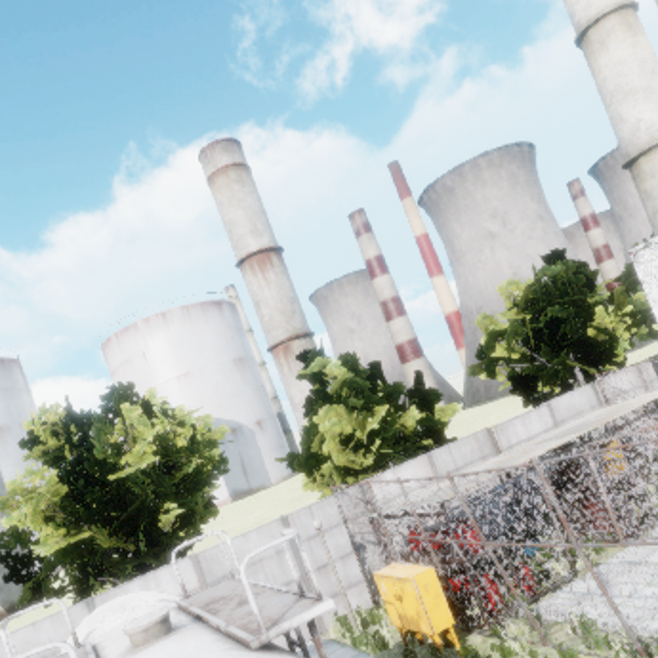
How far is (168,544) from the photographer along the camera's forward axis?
19.1 m

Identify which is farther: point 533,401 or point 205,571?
point 533,401

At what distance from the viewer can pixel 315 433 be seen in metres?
22.6

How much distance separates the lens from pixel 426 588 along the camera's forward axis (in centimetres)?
1285

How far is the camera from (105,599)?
15.5 meters

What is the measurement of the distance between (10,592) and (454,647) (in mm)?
52437

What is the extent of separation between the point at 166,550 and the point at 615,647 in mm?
13438

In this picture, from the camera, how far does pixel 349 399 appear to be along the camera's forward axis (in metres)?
22.4

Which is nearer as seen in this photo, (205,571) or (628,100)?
(205,571)

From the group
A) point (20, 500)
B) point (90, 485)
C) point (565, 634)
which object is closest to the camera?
point (565, 634)

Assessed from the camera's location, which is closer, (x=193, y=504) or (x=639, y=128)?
(x=193, y=504)

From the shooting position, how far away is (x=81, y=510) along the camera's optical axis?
1900 cm

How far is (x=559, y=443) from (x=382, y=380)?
28.7ft

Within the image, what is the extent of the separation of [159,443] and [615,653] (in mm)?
14115

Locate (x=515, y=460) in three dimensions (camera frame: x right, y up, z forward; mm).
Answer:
(4974, -3623, 16121)

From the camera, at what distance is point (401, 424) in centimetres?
2242

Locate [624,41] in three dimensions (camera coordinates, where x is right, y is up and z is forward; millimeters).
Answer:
(12687, 12128, 28121)

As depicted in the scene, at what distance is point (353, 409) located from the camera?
2218 centimetres

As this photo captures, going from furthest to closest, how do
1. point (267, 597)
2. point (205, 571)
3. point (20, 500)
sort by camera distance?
1. point (20, 500)
2. point (205, 571)
3. point (267, 597)

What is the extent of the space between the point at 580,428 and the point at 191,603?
13.3 m

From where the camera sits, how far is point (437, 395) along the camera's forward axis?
24.4 metres

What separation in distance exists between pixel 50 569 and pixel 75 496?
2.28 metres

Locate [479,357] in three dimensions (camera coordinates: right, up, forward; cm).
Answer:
(754, -167, 3093)
